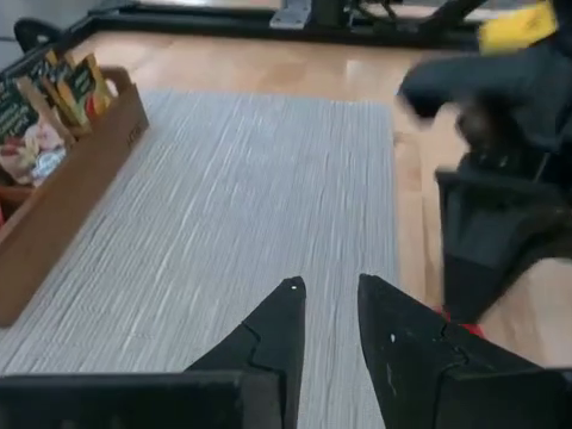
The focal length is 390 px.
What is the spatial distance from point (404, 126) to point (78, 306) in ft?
1.12

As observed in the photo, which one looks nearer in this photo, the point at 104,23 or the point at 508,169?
the point at 508,169

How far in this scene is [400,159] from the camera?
0.37 metres

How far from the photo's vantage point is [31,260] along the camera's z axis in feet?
0.86

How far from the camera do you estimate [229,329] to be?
0.806ft

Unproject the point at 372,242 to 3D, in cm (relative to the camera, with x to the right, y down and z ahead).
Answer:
(6.6, 2.2, 29.5)

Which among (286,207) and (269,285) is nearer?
(269,285)

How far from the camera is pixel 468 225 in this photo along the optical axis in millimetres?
185

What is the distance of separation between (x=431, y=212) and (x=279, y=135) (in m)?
0.17

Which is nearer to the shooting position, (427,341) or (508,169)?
(427,341)

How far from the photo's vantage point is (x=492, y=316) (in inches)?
9.77

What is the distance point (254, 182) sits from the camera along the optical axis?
34.6 centimetres

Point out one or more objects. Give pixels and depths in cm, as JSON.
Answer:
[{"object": "wooden tray", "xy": [51, 203], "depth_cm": 28.1}]

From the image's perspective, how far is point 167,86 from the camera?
0.48 metres

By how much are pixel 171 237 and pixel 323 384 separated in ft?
0.52

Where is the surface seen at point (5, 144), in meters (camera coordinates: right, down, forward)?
(-0.196, -0.049, 0.270)

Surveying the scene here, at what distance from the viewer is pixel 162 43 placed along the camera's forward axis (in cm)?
56.8

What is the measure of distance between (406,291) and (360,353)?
58mm
